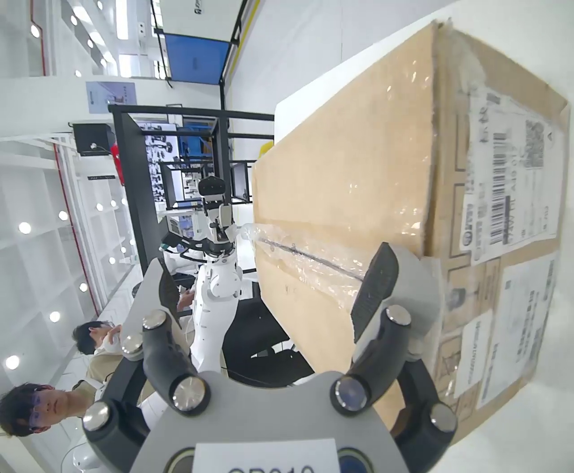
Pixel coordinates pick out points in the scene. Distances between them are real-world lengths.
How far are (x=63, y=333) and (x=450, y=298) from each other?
231.31 inches

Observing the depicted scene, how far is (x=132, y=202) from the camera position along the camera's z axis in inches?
29.25

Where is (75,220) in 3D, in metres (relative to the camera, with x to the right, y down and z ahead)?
(-4.294, -0.415, 4.473)

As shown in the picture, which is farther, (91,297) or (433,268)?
(91,297)

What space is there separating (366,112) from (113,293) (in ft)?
21.93

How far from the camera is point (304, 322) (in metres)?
0.23

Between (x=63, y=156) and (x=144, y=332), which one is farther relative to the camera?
(x=63, y=156)

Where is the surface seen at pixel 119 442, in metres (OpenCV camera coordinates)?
(-0.044, 0.056, 0.057)

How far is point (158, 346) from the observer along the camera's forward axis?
0.07 metres

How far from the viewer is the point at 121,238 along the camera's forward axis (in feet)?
17.34

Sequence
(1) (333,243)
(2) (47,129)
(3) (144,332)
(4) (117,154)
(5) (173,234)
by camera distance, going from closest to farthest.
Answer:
(3) (144,332) < (1) (333,243) < (5) (173,234) < (4) (117,154) < (2) (47,129)

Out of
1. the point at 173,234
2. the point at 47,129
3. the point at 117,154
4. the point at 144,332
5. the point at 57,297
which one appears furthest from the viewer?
the point at 57,297

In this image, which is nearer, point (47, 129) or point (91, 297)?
point (47, 129)

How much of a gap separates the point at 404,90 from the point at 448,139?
0.03 metres

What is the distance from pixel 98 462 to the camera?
0.42m

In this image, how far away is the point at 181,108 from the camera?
731mm

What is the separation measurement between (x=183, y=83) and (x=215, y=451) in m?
4.63

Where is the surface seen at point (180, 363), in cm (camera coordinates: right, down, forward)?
(-3.0, 3.9, 6.8)

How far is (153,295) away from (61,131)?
4.56 metres

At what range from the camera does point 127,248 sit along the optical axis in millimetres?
5379

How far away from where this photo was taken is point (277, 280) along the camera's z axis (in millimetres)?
297

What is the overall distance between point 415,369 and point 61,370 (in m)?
5.51

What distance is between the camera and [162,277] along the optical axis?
0.10 meters
